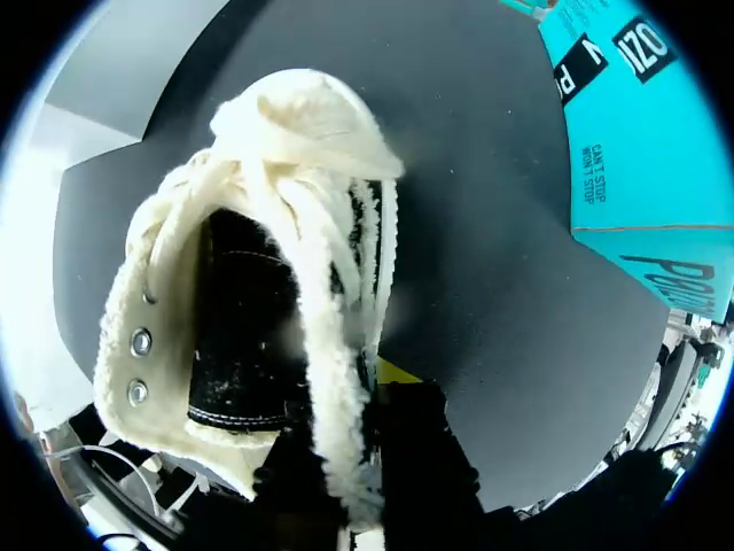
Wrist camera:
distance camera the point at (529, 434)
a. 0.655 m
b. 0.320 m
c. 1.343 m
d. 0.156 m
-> d.
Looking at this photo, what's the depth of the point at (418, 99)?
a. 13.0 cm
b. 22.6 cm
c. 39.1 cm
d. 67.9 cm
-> a.
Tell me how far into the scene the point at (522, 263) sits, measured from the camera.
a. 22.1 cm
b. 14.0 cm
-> b.
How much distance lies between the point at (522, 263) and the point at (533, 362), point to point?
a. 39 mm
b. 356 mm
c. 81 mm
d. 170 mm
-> c.
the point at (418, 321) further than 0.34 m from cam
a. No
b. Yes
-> a.
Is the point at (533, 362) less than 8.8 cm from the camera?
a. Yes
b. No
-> b.
